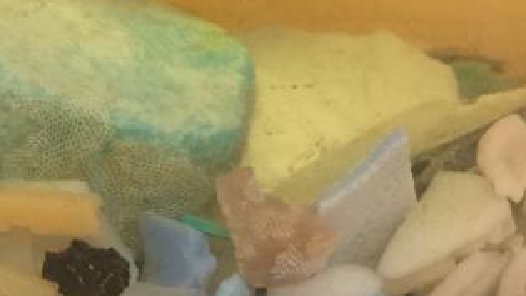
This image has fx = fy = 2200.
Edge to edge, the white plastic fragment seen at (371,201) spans 0.8 centimetres.
